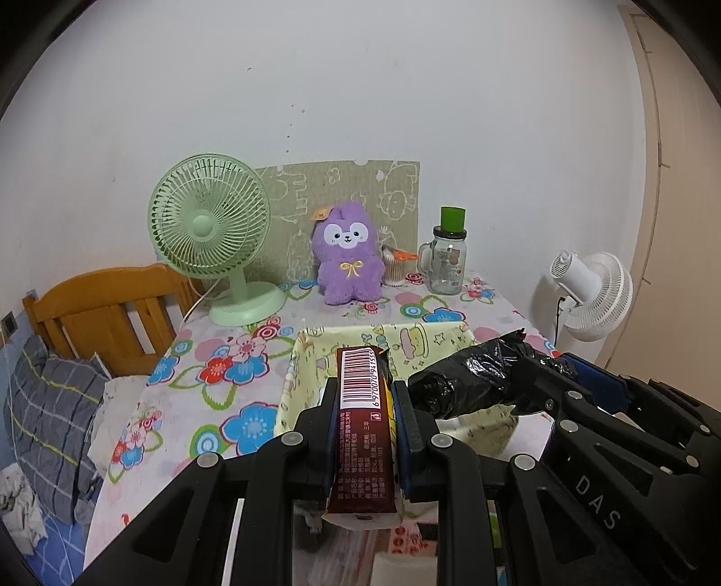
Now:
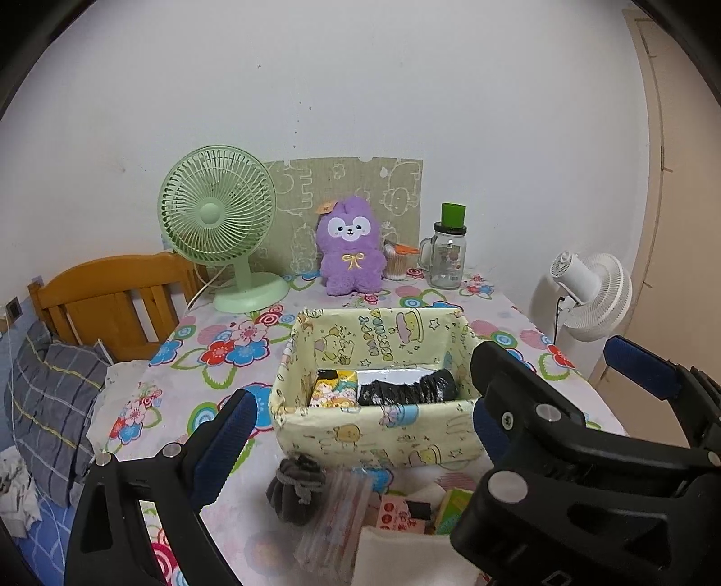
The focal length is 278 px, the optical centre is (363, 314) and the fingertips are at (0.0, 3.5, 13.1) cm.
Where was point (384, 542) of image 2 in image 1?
[396, 567]
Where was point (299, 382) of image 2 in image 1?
[302, 406]
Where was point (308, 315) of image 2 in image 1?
[308, 334]
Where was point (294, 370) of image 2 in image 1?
[296, 396]
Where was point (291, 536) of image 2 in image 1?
[304, 561]
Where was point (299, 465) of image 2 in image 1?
[308, 495]
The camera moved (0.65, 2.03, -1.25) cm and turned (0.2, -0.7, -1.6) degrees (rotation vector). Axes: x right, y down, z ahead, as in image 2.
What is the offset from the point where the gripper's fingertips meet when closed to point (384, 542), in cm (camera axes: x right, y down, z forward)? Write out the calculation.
Match in image 1: (396, 567)
Lens distortion: too large to triangulate
Depth ≈ 14.5 cm
Right of the camera ≈ 1.5 cm
Down from the camera ≈ 15.9 cm
Offset = (right, down, depth) − fingertips = (1.5, 15.9, 14.5) − (0.0, 3.5, 13.1) = (1.5, 12.4, 1.4) cm
Between the fingers? no
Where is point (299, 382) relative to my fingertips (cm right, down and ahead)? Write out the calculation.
Match in image 1: (302, 406)
Lens distortion: too large to triangulate
Depth ≈ 26.1 cm
Right of the camera ≈ -6.3 cm
Down from the camera ≈ 6.6 cm
Offset = (right, down, depth) − fingertips = (-6.3, 6.6, 26.1) − (0.0, 3.5, 13.1) = (-6.3, 3.1, 13.0) cm
Between the fingers? no
